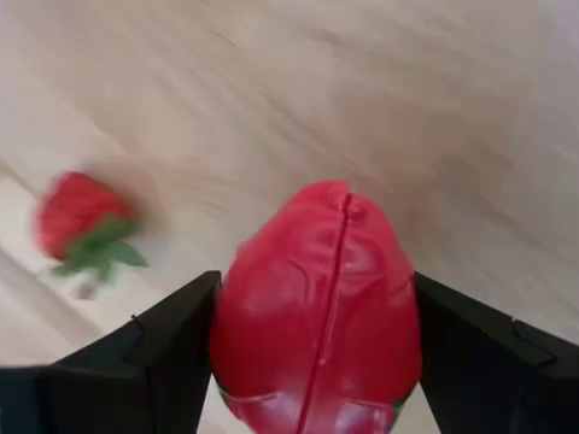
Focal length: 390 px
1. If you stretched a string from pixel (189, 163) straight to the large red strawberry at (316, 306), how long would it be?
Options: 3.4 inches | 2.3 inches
3.4 inches
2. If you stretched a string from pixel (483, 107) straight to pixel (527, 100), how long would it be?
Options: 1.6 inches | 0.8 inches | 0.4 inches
0.4 inches
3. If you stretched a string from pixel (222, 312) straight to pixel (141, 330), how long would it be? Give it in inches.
0.7 inches
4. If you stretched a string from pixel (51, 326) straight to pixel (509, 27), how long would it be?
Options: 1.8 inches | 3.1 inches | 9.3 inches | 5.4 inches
9.3 inches
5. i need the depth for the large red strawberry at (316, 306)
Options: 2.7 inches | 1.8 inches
2.7 inches
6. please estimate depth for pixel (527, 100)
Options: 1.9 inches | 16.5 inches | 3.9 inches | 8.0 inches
3.9 inches
